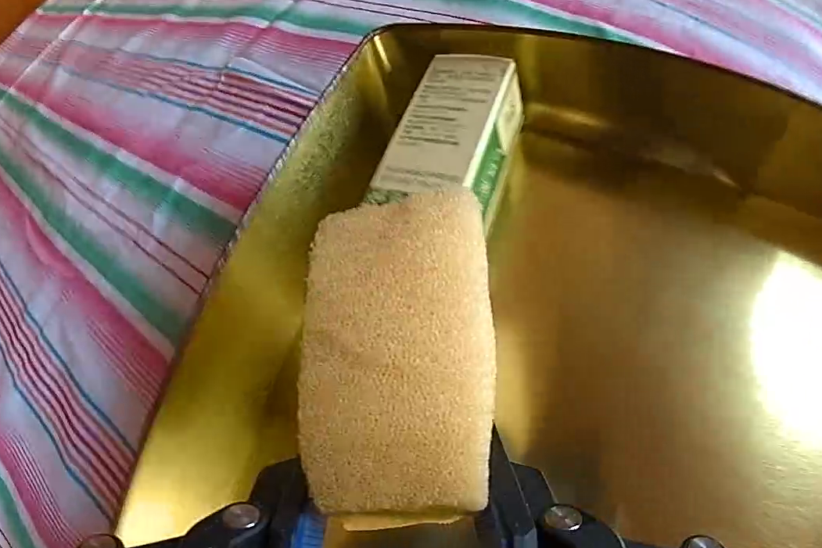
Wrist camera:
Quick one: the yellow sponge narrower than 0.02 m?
No

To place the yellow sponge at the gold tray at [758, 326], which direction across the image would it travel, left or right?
Right

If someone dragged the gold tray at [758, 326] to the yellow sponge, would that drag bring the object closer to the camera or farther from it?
Closer

